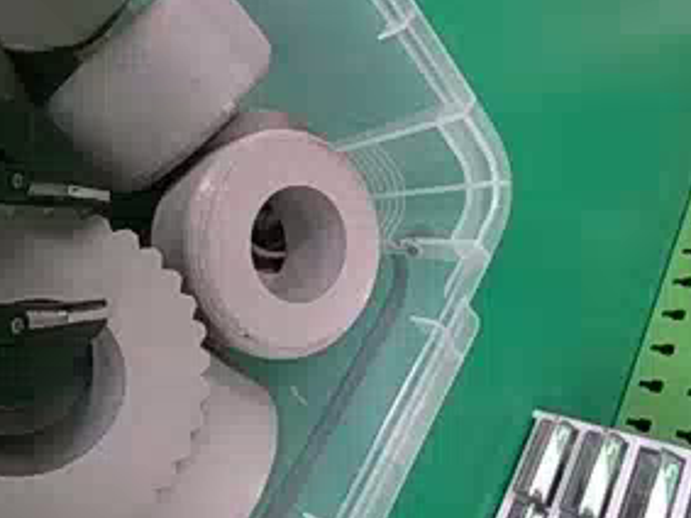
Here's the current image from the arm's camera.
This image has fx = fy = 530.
spatial distance the spot at (x=655, y=321) to the spot at (x=599, y=345) (centimeters): 12.4
spatial distance the spot at (x=611, y=150) to the spot at (x=282, y=335) (centimeters): 53.3
spatial distance the spot at (x=462, y=382) to the spot at (x=103, y=54) (centimeters): 37.4
which farther the spot at (x=599, y=345) or the spot at (x=282, y=335): spot at (x=599, y=345)
